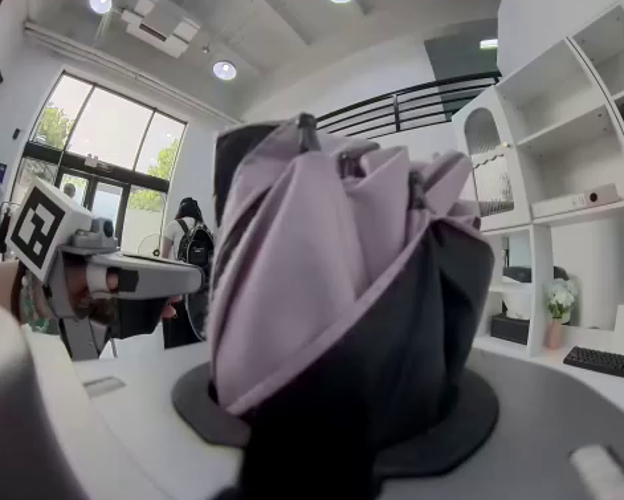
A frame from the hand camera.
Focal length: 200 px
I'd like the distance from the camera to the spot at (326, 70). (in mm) About 2968 millimetres from the camera.
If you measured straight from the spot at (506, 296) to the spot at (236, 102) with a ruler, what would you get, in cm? Just about 592.8 centimetres.
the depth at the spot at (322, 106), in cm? I'd estimate 302.2 centimetres.
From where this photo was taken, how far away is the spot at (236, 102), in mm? The depth is 4041 millimetres.
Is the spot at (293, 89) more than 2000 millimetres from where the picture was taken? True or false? true
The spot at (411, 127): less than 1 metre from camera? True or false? false
